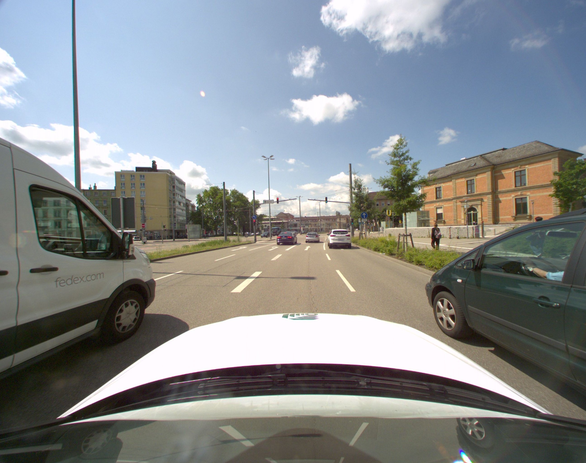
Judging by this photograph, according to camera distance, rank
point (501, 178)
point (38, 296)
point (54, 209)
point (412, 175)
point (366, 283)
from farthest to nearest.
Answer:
point (501, 178) > point (412, 175) > point (366, 283) > point (54, 209) > point (38, 296)

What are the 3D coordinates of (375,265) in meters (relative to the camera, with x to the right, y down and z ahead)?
(3.45, 1.51, 9.61)

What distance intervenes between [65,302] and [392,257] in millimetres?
11732

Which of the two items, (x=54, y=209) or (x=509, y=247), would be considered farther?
(x=509, y=247)

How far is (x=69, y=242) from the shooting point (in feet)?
8.26

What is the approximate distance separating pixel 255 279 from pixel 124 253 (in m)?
4.38

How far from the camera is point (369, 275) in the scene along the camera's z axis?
7470mm

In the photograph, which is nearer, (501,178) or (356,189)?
(356,189)

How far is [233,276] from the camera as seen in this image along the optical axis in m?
7.37

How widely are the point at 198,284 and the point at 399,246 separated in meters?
10.7

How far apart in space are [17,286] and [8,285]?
0.21ft

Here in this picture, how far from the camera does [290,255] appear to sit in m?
14.0

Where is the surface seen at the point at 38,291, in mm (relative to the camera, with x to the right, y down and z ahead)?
(-2422, 565, 2052)

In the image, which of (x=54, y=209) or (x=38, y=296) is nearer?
(x=38, y=296)

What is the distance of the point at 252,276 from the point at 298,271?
179 centimetres

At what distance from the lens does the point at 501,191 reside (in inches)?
1370

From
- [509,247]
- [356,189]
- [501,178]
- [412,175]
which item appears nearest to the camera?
[509,247]

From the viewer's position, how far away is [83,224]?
2.51 meters

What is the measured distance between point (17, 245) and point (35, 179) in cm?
67

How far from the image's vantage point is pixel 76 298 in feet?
7.95

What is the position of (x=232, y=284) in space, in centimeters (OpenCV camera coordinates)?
(-182, 154, 623)

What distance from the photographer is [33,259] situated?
6.69 feet

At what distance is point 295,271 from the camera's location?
8247mm
